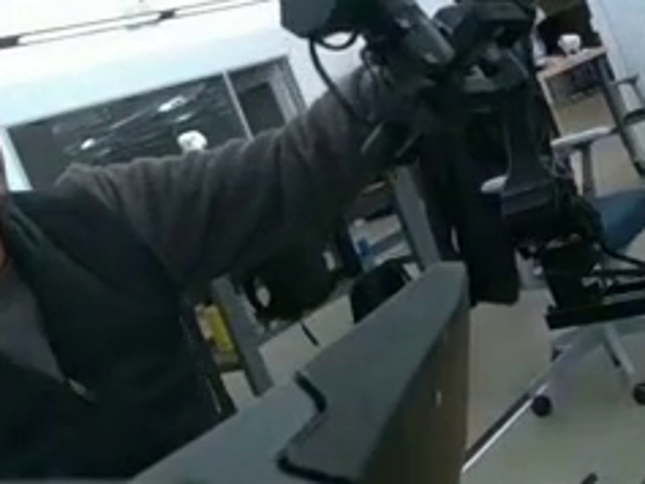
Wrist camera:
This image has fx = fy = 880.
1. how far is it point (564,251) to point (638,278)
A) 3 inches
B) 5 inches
A)
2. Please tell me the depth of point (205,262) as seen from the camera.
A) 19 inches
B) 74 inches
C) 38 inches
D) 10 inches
C)
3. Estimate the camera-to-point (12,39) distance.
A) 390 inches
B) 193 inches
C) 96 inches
B)
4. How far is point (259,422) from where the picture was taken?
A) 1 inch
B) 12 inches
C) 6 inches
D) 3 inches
D)
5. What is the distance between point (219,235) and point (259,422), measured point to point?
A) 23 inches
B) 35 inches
B)
